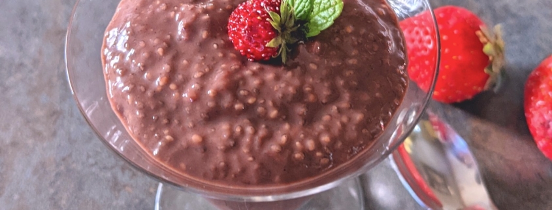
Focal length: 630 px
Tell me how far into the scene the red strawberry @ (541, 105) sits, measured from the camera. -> I'd say 20.9 cm.
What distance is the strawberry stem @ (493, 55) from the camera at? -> Estimated at 20.5 cm.
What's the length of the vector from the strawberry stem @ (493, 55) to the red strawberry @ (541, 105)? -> Just about 2.4 cm.
